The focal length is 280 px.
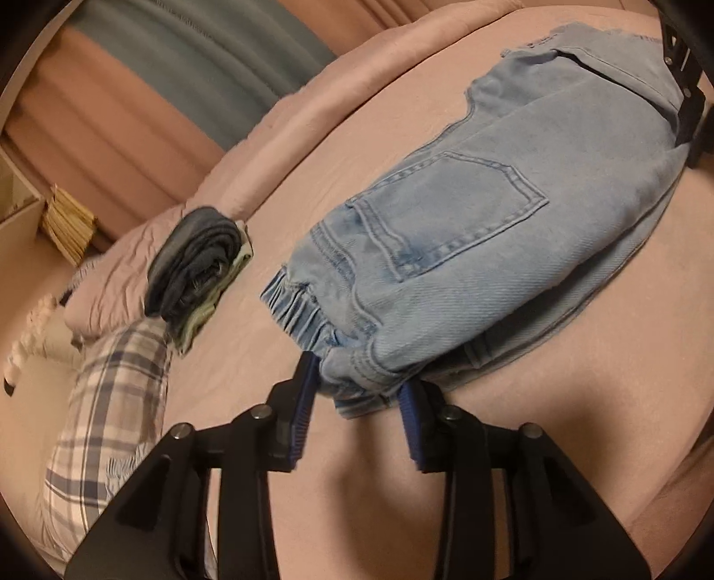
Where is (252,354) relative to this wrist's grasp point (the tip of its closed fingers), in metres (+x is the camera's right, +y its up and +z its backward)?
(-0.098, -0.024, -0.111)

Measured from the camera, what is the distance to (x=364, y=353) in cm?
10.2

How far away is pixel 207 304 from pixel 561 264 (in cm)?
43.4

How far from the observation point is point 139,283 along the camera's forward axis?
526 mm

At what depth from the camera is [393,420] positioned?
0.417 feet

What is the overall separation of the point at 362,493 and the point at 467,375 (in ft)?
0.261

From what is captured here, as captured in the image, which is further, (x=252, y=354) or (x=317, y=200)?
(x=317, y=200)

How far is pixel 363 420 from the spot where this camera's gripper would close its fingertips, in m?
0.036

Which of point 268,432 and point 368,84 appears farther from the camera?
point 368,84

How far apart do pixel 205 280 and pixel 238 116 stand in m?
1.043

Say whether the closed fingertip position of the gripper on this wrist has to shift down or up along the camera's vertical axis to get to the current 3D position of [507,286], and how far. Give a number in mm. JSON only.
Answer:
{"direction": "up", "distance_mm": 37}

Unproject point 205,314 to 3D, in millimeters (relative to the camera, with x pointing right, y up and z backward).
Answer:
(-237, -34, -383)

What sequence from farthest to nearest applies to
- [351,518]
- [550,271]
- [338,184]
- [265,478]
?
[338,184], [351,518], [550,271], [265,478]

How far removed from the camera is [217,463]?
0.062 m

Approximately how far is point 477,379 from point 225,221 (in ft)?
1.362

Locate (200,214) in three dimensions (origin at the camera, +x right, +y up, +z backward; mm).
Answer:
(-276, 138, -415)

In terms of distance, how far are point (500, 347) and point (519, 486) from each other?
0.066 m

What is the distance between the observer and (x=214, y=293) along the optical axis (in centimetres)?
39.0

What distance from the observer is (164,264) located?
341 millimetres

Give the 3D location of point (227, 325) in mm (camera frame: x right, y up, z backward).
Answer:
(-164, -42, -321)

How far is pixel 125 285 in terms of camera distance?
52.9 cm

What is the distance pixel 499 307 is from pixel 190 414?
338 millimetres

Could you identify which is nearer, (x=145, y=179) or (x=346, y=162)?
(x=346, y=162)

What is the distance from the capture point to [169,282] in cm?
33.8

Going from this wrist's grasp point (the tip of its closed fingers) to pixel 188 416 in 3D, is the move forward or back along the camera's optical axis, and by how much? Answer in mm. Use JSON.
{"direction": "forward", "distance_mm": 133}

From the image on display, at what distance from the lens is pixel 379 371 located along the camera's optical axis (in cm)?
9.9

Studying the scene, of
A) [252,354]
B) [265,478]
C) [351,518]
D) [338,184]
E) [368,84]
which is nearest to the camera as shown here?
[265,478]
